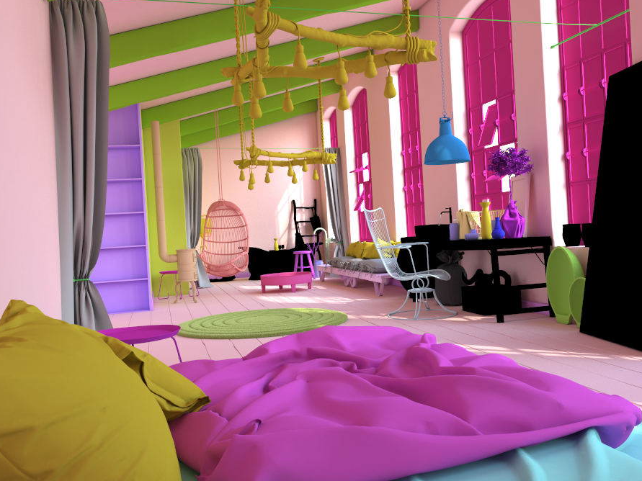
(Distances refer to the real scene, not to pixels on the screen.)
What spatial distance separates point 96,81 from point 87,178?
2.39ft

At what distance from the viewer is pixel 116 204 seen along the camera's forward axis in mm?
9183

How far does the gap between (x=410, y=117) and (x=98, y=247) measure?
22.2 feet

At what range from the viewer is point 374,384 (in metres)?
2.58

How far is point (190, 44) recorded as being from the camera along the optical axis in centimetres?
644

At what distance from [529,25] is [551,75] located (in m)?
0.61

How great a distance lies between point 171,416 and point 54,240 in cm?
223

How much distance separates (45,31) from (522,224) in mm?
4630

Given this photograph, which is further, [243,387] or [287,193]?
[287,193]

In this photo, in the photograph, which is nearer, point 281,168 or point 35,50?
point 35,50

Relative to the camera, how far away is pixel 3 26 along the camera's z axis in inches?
120

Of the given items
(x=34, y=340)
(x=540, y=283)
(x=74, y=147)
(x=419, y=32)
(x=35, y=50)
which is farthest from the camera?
(x=419, y=32)

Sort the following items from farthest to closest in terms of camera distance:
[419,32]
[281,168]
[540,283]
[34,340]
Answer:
[281,168] → [419,32] → [540,283] → [34,340]

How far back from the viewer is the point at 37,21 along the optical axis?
160 inches

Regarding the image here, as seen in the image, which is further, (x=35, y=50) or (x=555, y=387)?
(x=35, y=50)

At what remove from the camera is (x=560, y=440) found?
7.34ft

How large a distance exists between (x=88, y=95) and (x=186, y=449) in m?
3.17

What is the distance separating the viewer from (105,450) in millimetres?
1591

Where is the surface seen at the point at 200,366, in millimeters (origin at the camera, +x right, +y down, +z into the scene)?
(-569, 599, 3050)

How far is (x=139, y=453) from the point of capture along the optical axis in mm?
1661

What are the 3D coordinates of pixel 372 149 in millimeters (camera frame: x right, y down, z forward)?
(938, -1646, 11501)

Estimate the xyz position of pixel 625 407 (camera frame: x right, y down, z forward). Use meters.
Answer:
(1.17, 0.64, 2.44)

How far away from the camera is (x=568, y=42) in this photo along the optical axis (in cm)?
630
